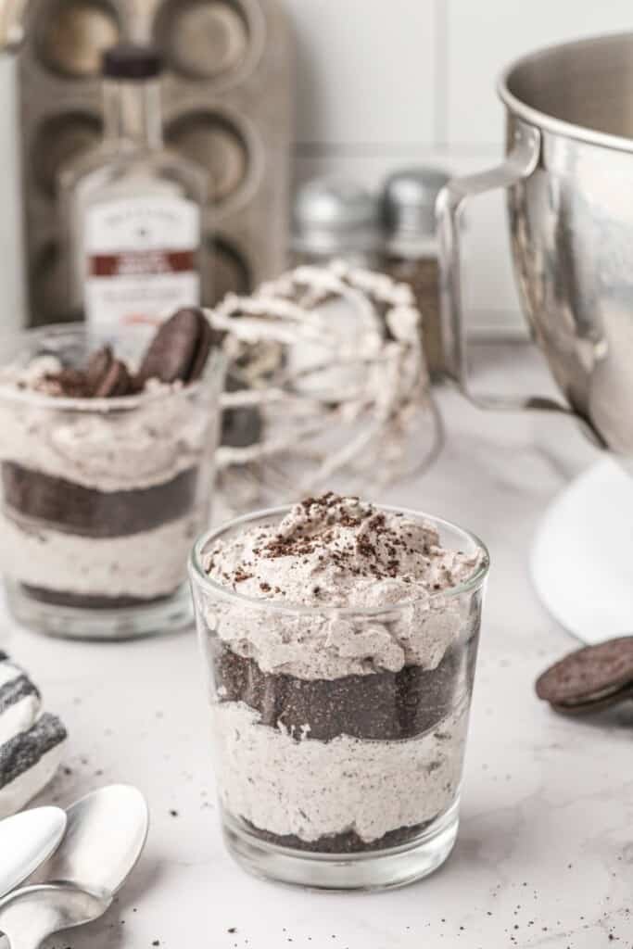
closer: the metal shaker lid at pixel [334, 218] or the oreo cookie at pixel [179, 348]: The oreo cookie.
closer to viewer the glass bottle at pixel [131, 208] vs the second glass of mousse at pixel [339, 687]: The second glass of mousse.
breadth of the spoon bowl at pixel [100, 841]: 4 centimeters.
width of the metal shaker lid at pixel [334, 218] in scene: 4 centimeters.
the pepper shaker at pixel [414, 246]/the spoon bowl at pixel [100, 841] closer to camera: The spoon bowl.
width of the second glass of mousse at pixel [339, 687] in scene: 8 centimeters.
